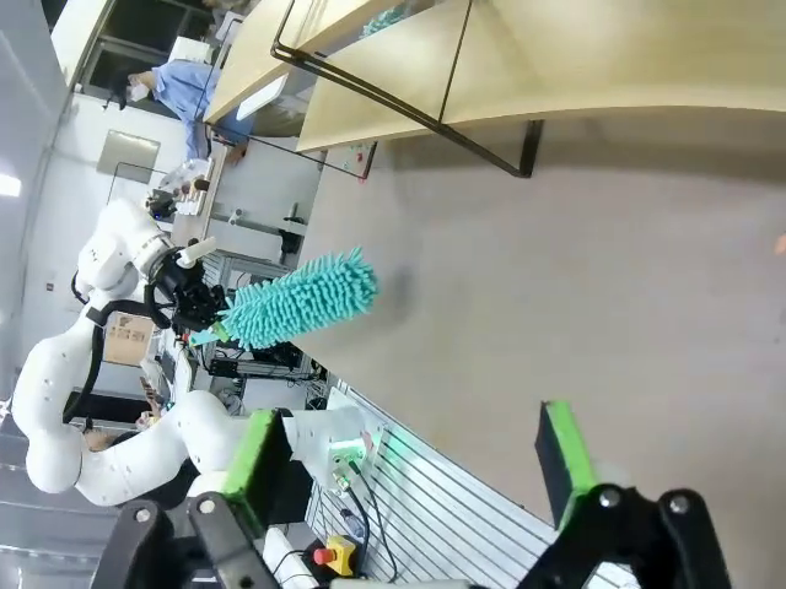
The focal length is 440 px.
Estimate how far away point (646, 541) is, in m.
0.079
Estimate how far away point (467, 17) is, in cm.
45.5
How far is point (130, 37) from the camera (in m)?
2.718
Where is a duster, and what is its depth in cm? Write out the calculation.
Pixel: (300, 300)
Edges: (272, 280), (292, 338)
Apparent size = √((292 - 272)² + (338 - 280)²) = 61 px
Real size ≈ 10.0 cm
Depth = focal length · real size / apparent size = 440 · 10.0 / 61 = 72.1 cm
